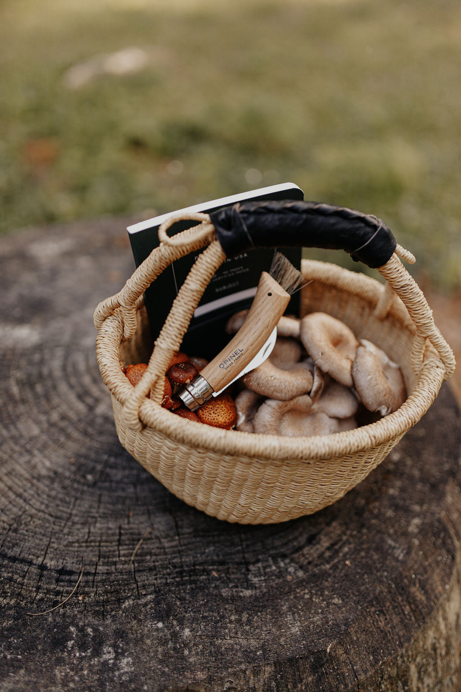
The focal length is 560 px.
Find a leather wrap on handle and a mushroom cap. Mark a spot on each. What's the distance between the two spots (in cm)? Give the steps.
Leather wrap on handle: pixel (303, 229), depth ≈ 38.4 cm
Mushroom cap: pixel (294, 419), depth ≈ 48.2 cm
Difference across the image ≈ 14.2 cm
Depth difference = 48.2 - 38.4 = 9.8 cm
Distance = √(difference across the image² + depth difference²) = √(14.2² + 9.8²) = 17.3 cm
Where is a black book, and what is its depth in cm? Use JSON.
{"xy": [222, 284], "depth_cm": 52.2}
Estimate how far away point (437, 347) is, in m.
0.454
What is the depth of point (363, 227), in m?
0.391
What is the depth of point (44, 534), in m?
0.476
